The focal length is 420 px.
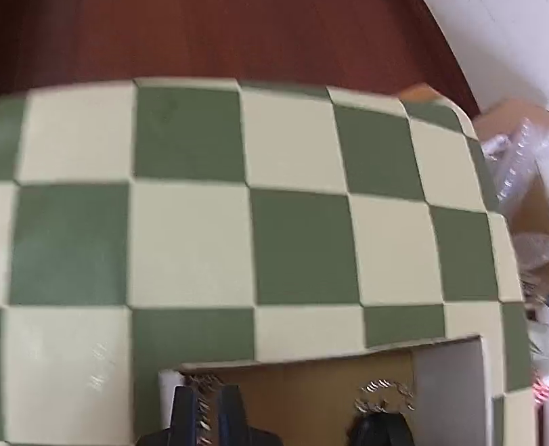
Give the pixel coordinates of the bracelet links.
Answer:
[204,390]

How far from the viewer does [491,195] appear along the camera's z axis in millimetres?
355

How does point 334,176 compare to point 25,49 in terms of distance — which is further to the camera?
point 25,49

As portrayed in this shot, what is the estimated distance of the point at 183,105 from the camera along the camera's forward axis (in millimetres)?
274

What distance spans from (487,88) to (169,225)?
101.4cm

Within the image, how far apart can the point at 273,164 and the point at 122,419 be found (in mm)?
187

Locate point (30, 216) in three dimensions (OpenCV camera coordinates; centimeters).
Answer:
(-14.3, -0.8, 21.6)

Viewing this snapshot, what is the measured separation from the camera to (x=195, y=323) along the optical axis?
0.751ft

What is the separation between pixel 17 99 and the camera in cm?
23.7

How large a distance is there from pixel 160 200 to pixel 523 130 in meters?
0.787

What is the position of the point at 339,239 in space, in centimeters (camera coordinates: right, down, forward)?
(4.4, 1.0, 27.9)

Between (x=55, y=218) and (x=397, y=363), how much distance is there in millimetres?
238

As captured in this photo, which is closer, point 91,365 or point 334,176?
point 91,365

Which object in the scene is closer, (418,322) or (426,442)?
(426,442)

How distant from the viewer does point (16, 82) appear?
687 mm

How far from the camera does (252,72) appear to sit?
2.859 ft

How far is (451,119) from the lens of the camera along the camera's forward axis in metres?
0.370

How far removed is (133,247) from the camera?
231mm
